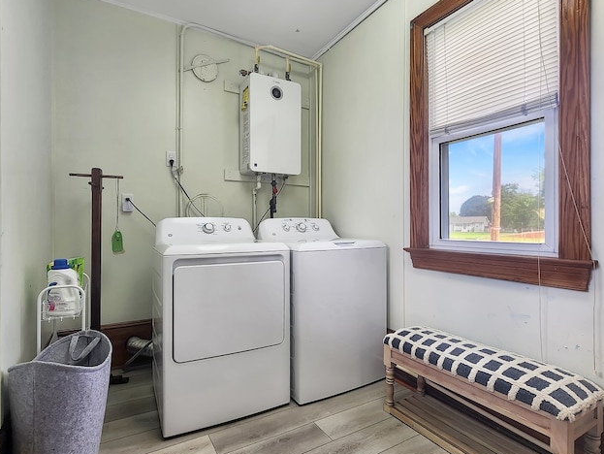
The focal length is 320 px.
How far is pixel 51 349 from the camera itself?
4.40 ft

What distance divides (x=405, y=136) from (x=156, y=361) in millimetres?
1942

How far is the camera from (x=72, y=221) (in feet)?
6.79

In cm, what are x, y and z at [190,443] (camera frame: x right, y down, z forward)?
(-50, 98, 145)

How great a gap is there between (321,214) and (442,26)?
1558 millimetres

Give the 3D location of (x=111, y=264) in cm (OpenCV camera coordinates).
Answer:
(-129, 25, 218)

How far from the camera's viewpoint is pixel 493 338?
5.10 ft

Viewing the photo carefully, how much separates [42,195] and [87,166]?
408 mm

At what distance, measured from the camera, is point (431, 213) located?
1.86 metres

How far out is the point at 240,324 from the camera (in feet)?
5.33

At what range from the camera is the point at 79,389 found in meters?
1.10

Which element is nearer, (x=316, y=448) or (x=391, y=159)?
(x=316, y=448)

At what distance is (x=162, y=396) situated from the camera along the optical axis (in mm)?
1506

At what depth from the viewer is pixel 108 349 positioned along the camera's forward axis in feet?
4.38

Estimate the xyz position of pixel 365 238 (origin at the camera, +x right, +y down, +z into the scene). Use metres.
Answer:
(0.46, 0.08, 2.32)

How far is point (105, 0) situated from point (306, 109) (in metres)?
1.62

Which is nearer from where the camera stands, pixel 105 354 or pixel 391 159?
pixel 105 354

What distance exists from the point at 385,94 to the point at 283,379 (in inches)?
74.2

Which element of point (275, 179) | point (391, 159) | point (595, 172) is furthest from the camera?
point (275, 179)

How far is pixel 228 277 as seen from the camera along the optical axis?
5.24 feet

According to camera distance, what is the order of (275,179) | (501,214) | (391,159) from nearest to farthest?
(501,214) → (391,159) → (275,179)

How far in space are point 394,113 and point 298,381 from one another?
5.70 ft
